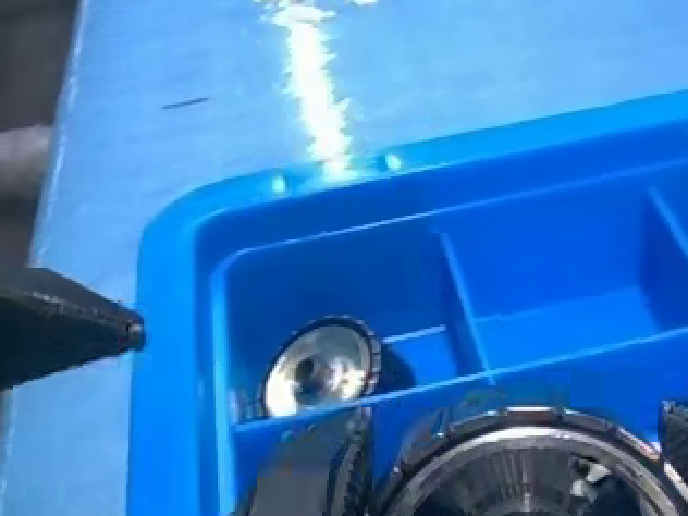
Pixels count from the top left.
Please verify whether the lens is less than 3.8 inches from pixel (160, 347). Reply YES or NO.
NO
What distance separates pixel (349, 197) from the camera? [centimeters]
19.7 centimeters
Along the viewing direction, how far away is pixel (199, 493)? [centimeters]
14.9 centimeters
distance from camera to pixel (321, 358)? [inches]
7.5 inches
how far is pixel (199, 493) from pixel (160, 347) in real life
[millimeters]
35 millimeters
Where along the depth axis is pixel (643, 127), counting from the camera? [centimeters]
19.6 centimeters
